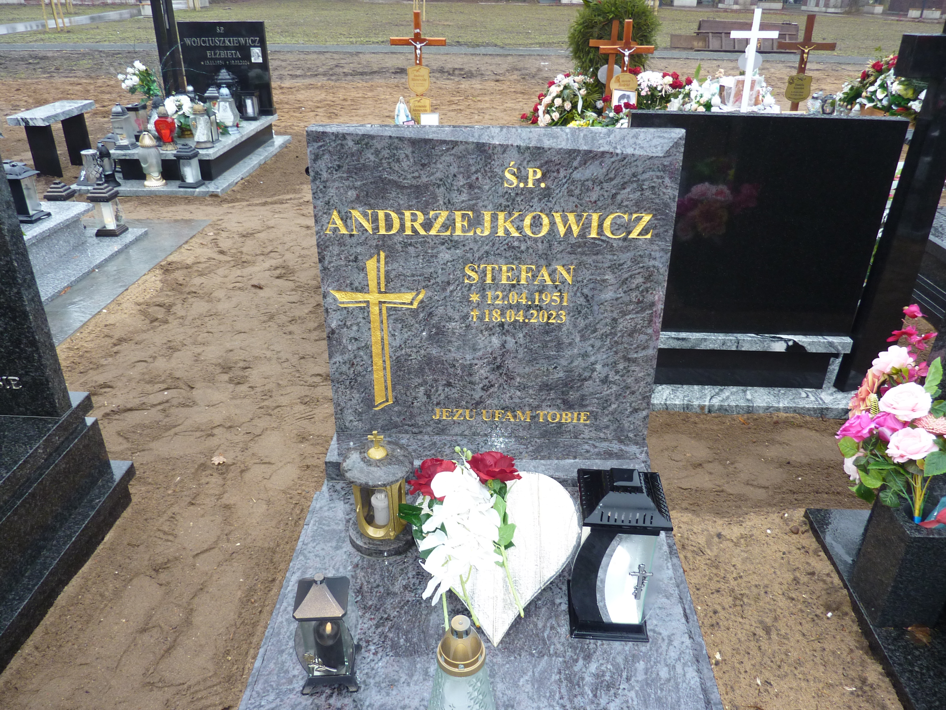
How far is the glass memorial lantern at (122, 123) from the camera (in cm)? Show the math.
Opposite edges: (119, 103), (125, 149)
Real span: about 37.0 cm
Span in the image = sqrt((125 - 119)^2 + (149 - 103)^2) = 46 px
Focal length: about 680 px
Distance = focal length * real span / span in the image = 680 * 37.0 / 46 = 547.0 cm
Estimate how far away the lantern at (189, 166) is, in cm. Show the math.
Opposite edges: (185, 143), (191, 188)
Real span: about 31.5 cm
Span in the image = sqrt((191 - 185)^2 + (188 - 143)^2) = 45 px
Distance = focal length * real span / span in the image = 680 * 31.5 / 45 = 476.0 cm
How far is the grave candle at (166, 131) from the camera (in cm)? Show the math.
Opposite edges: (164, 105), (164, 150)
Real span: about 32.9 cm
Span in the image = 150 - 105 = 45 px
Distance = focal length * real span / span in the image = 680 * 32.9 / 45 = 497.2 cm
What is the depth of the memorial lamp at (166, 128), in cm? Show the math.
Opposite edges: (163, 106), (163, 150)
Real span: about 32.7 cm
Span in the image = 150 - 106 = 44 px
Distance = focal length * real span / span in the image = 680 * 32.7 / 44 = 505.4 cm
